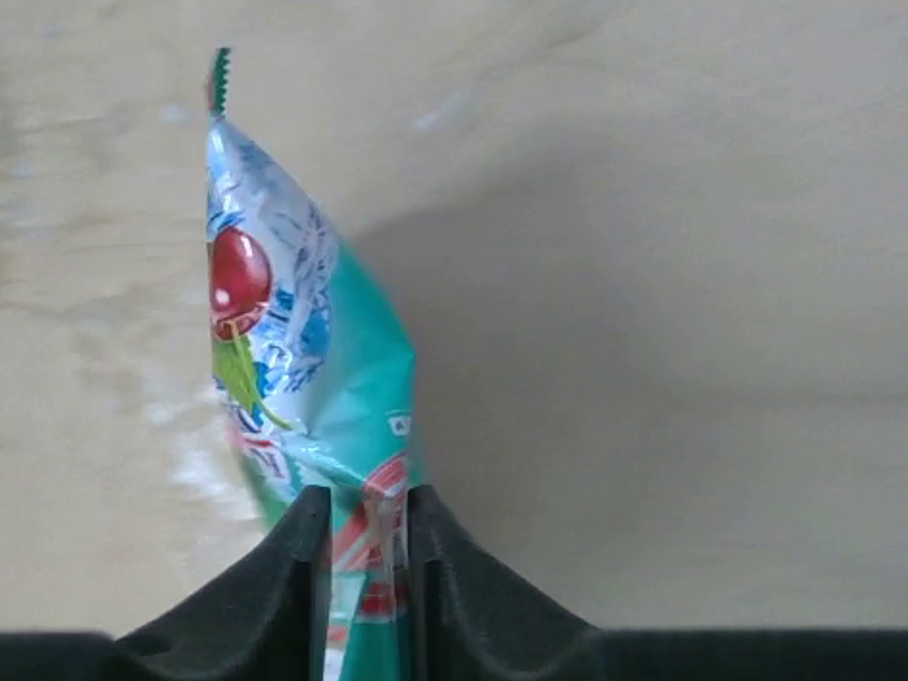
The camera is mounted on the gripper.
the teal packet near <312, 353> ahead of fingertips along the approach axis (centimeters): 1.2
